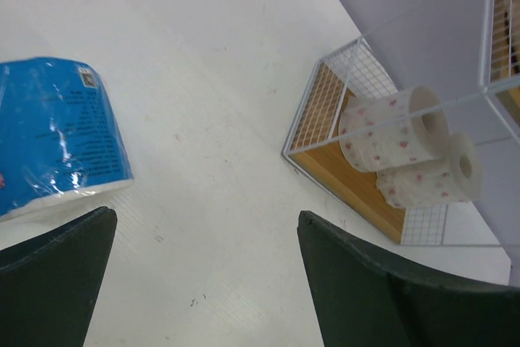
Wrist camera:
Query: Suppose the image were accidentally flipped horizontally. Would the blue roll at pixel (43, 150) then show up to the left or right of the white roll at pixel (409, 141)?
Result: Right
Query: Suppose the frame were flipped horizontally; would the blue roll at pixel (43, 150) then be rightward of the white roll at pixel (409, 141)?
Result: Yes
Query: To focus on the blue roll at pixel (43, 150) instead of the white roll at pixel (409, 141), should a photographer set the lens nearer or farther?
Result: Nearer
